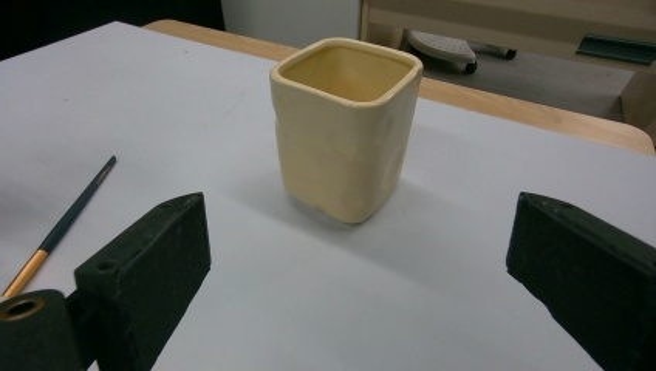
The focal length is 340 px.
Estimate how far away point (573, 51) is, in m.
1.170
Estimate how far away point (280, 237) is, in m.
0.252
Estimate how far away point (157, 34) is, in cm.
54.6
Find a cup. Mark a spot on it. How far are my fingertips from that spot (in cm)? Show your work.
Where the fingertips would meet: pixel (354, 204), depth ≈ 11.2 cm
Cup: pixel (345, 129), depth ≈ 19.4 cm
Forward = object depth − fingertip depth = 19.4 − 11.2 = 8.2 cm
Right of the fingertips ≈ 0.2 cm
Down from the fingertips ≈ -3.9 cm
Total distance = √(forward² + right² + down²) = √(8.2² + 0.2² + (-3.9)²) = 9.1 cm
